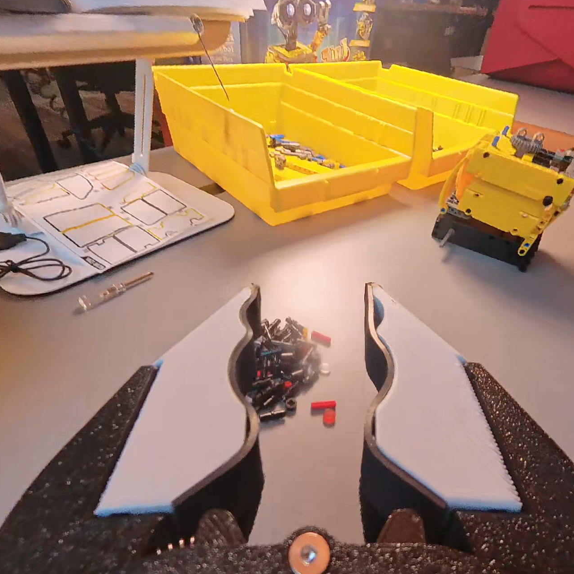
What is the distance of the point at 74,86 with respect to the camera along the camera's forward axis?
176.8 centimetres

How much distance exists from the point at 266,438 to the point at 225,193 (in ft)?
1.112

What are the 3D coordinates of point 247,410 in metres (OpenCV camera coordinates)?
(-0.008, 0.028, 0.079)

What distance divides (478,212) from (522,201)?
0.128 ft

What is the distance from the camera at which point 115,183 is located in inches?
16.79

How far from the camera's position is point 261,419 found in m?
0.211

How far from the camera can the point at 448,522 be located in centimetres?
5.6

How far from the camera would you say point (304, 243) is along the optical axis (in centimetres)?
38.6

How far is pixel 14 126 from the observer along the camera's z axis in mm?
2853

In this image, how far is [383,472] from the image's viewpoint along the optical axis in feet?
0.216

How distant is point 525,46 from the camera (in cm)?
83.5

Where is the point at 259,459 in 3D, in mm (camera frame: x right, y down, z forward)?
(-5, 39, 77)

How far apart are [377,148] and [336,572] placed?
50.4 cm

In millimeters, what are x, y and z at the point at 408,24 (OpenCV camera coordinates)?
(248, -505, 756)

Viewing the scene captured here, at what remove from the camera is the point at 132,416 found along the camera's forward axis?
0.080 metres
